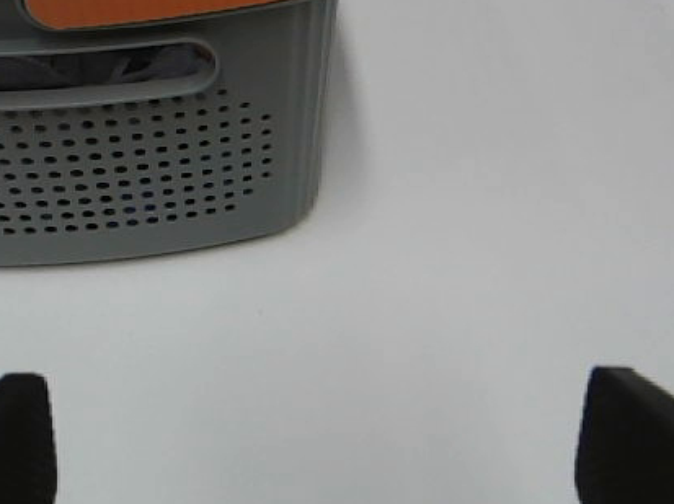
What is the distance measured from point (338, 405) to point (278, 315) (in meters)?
0.061

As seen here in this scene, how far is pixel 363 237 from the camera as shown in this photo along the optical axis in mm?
472

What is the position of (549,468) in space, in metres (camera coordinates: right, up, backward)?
(0.099, -0.101, -0.388)

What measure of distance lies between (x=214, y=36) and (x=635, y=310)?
27.2cm

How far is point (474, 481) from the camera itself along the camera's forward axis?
14.99 inches

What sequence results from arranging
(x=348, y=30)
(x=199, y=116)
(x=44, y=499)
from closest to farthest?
(x=44, y=499) → (x=199, y=116) → (x=348, y=30)

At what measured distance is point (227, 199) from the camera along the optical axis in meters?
0.423

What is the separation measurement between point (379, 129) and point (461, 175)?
6.4 cm

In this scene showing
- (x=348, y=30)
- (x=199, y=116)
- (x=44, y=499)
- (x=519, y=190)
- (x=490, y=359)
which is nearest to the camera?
(x=44, y=499)

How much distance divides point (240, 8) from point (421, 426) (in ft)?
0.701

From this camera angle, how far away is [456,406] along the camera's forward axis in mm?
405

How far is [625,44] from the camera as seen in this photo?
1.983ft

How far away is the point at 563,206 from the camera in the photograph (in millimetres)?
496

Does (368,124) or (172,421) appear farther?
(368,124)

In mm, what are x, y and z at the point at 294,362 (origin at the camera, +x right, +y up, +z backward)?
(-22, -57, -416)

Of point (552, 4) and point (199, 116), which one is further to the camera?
point (552, 4)

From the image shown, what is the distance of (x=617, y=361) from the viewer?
427 millimetres

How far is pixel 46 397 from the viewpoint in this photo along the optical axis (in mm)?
116

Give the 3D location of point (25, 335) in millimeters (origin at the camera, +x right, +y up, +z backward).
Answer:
(-162, -43, -417)

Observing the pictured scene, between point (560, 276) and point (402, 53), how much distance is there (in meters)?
0.217

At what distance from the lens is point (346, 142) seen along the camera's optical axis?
1.713 feet

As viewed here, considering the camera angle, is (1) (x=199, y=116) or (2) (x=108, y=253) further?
(2) (x=108, y=253)

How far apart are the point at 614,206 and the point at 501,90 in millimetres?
120
